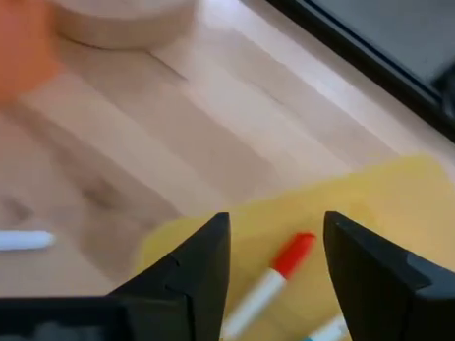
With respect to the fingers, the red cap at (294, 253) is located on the right.
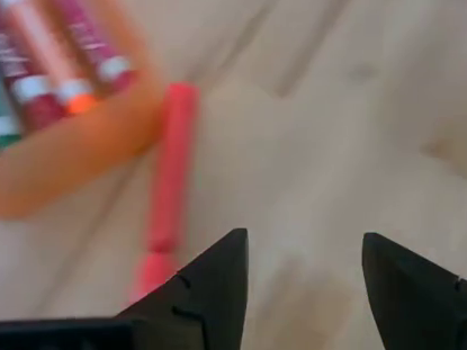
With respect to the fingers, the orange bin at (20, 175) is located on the left.
